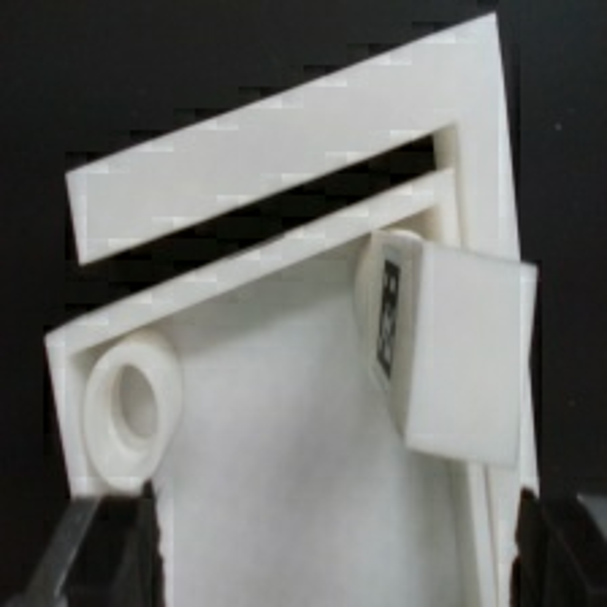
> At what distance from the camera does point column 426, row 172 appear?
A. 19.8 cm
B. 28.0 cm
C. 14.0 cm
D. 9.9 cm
A
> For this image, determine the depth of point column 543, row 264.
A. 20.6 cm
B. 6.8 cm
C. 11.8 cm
A
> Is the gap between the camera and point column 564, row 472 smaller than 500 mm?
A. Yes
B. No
A
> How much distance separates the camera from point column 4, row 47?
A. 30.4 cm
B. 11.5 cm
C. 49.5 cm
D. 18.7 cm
D
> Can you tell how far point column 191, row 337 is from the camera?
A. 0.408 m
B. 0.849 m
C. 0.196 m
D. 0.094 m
C
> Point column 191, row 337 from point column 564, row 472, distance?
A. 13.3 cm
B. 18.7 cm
B
